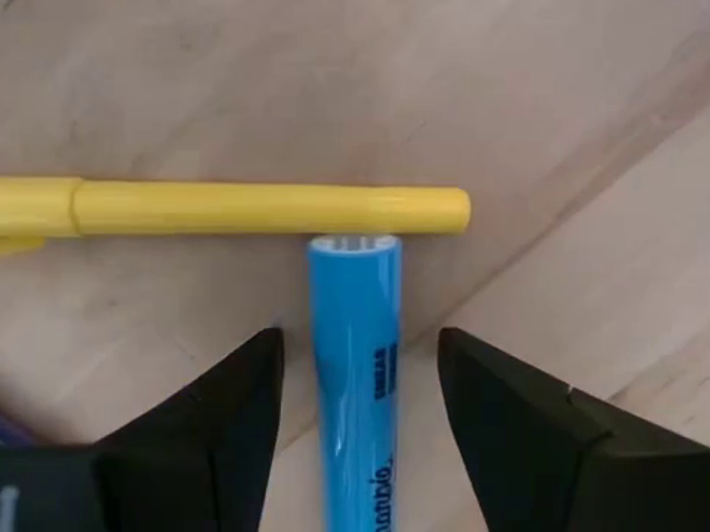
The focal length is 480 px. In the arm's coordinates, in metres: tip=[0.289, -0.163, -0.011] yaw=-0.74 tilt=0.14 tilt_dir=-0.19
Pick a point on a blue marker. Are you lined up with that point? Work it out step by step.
Blue marker: at (355, 368)
Going straight down, the gripper lands at: (364, 354)
Gap right in the picture ≈ -0.005 m
Gap up in the picture ≈ 0.005 m (measured parallel to the ground, though from here the point appears below the landing spot)
Picture right, in the arm's axes = (cos(yaw), sin(yaw)) = (cos(-0.74), sin(-0.74)) = (0.738, -0.674)
Picture up, in the arm's axes = (-sin(yaw), cos(yaw)) = (0.674, 0.738)
Move = gap right · picture right + gap up · picture up = -0.005 · (0.738, -0.674) + 0.005 · (0.674, 0.738) = (0.000, 0.007) m
Goal = tip + move = (0.289, -0.163) + (0.000, 0.007) = (0.289, -0.156) m
Distance to move = √(0.000² + 0.007²) = 0.007 m
Lined up (within 0.02 m)? 0.007 < 0.02, so yes
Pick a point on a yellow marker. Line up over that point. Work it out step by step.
Yellow marker: at (153, 210)
Going straight down, the gripper lands at: (364, 354)
Gap right in the picture ≈ -0.042 m
Gap up in the picture ≈ 0.034 m
Picture right, in the arm's axes = (cos(yaw), sin(yaw)) = (cos(-0.74), sin(-0.74)) = (0.738, -0.674)
Picture up, in the arm's axes = (-sin(yaw), cos(yaw)) = (0.674, 0.738)
Move = gap right · picture right + gap up · picture up = -0.042 · (0.738, -0.674) + 0.034 · (0.674, 0.738) = (-0.008, 0.053) m
Goal = tip + move = (0.289, -0.163) + (-0.008, 0.053) = (0.281, -0.110) m
Distance to move = √((-0.008)² + 0.053²) = 0.054 m
Lined up to begin with (within 0.02 m)? 0.054 ≥ 0.02, so no
